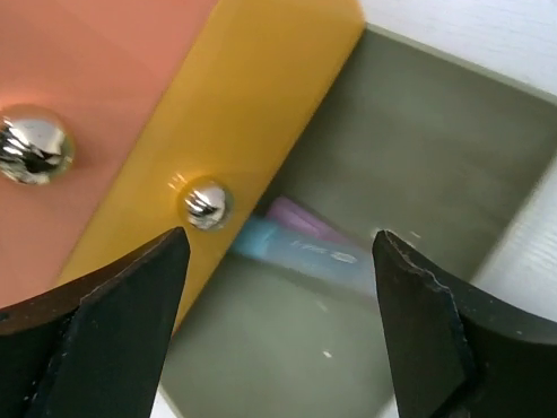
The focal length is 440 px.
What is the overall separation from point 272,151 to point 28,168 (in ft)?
0.35

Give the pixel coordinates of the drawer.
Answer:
(445, 164)

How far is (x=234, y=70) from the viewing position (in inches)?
6.38

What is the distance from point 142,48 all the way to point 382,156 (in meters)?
0.13

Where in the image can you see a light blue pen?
(298, 250)

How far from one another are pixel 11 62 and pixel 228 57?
69mm

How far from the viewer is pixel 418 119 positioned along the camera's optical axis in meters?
0.20

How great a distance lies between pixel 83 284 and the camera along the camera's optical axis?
3.88 inches

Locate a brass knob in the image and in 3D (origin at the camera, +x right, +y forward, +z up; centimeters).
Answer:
[205,203], at (-2.9, 17.6, 0.2)

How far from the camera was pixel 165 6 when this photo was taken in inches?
5.21

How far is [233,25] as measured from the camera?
152 millimetres

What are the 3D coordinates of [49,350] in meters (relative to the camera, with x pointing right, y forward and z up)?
(-0.036, 0.071, -0.022)

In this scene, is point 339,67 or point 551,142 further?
point 339,67

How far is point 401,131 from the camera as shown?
0.690 ft

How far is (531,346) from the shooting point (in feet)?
0.17

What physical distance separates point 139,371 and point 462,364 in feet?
0.25

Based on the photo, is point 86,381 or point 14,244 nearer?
point 86,381

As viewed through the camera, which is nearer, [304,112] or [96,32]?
[96,32]

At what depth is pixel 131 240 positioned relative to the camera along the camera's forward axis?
0.17 metres

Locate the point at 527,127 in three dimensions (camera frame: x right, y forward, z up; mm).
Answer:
(101, 173, 33)
